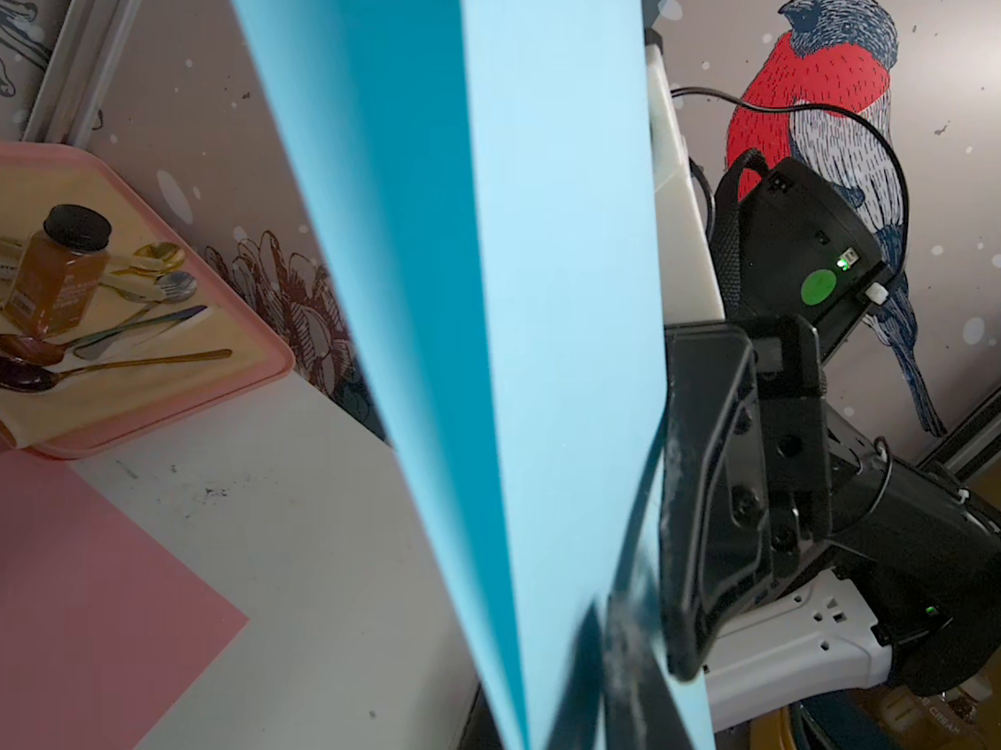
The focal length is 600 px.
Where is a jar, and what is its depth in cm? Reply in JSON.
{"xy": [64, 260], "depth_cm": 48.7}
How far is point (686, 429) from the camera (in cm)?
13.5
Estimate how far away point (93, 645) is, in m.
0.39
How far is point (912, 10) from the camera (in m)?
0.56
